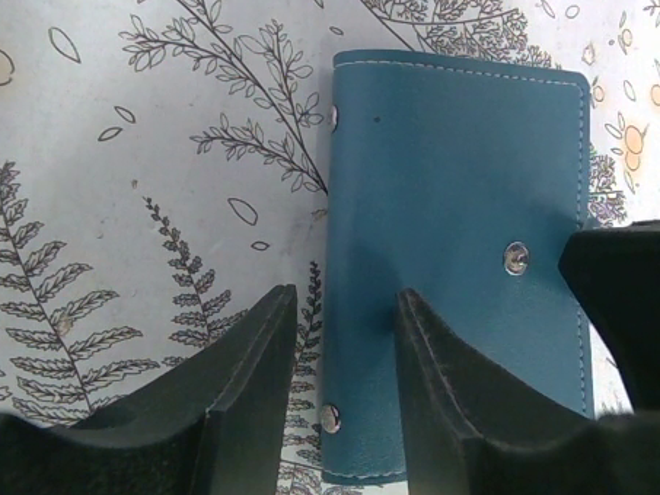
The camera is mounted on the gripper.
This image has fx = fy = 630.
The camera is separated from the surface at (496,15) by 0.188 m.
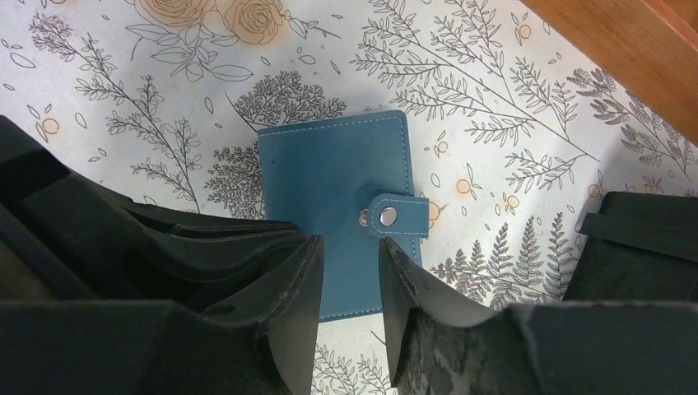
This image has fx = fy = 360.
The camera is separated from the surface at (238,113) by 0.186 m.
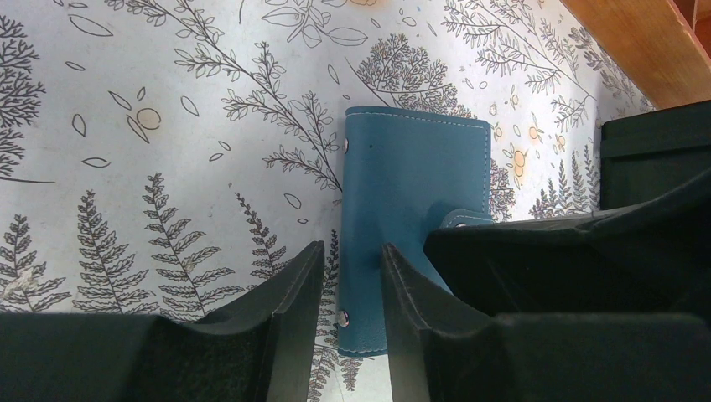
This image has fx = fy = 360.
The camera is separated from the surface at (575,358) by 0.031 m.
